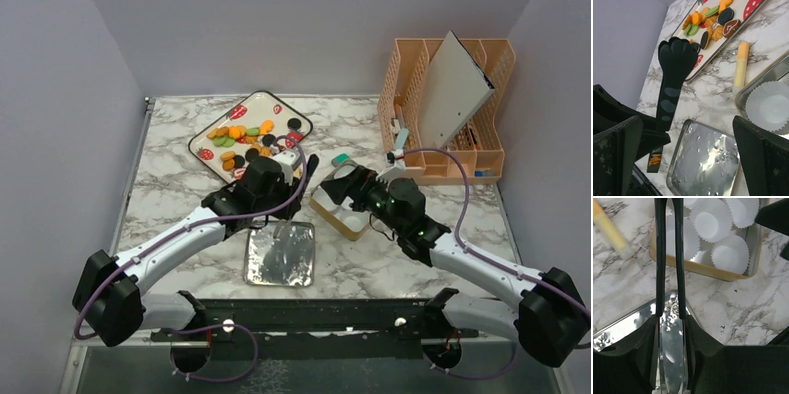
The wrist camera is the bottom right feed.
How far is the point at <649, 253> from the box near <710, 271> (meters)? 0.113 meters.
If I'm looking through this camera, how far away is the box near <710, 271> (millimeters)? 275 millimeters.
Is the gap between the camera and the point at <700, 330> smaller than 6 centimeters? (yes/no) No.
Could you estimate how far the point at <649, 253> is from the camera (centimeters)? 27.9 centimeters.
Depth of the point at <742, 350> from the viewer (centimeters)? 3.4 centimeters.
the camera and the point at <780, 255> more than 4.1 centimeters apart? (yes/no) Yes.
